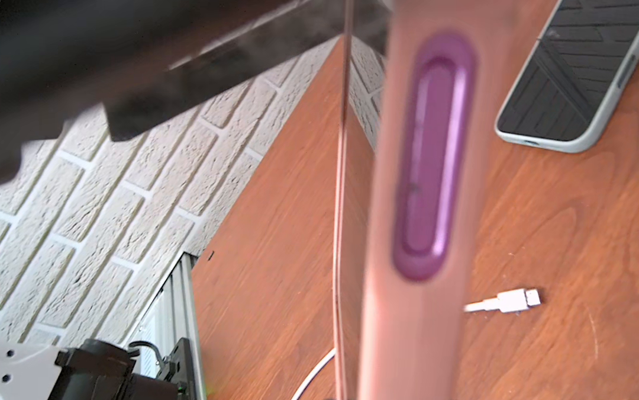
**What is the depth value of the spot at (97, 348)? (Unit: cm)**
It's 43.8 centimetres away.

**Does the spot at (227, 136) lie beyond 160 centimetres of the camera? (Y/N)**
N

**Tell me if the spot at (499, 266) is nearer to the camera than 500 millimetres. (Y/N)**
Y

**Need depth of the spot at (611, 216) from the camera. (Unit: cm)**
Roughly 20.1 centimetres from the viewpoint.

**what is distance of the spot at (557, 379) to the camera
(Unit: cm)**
Approximately 18.9 centimetres.

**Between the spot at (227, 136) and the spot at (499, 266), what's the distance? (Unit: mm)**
Estimated: 558 millimetres.

